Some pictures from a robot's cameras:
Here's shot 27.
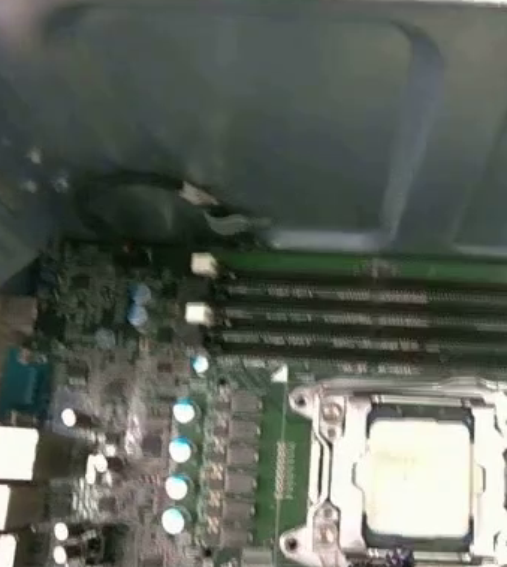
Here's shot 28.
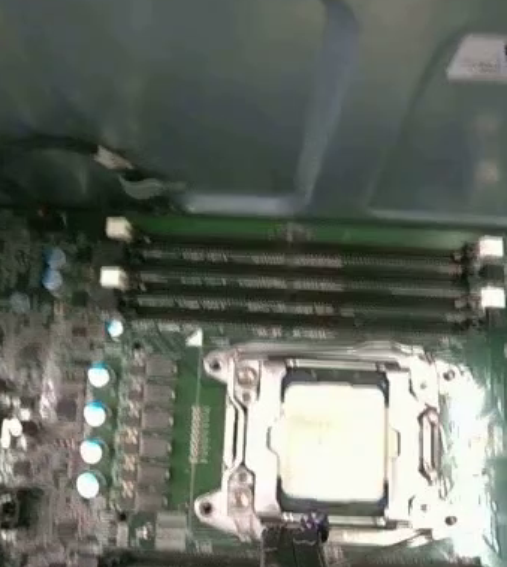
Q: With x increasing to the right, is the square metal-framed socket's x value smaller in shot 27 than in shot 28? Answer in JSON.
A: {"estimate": "no"}
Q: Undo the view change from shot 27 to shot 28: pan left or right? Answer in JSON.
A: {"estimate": "left"}
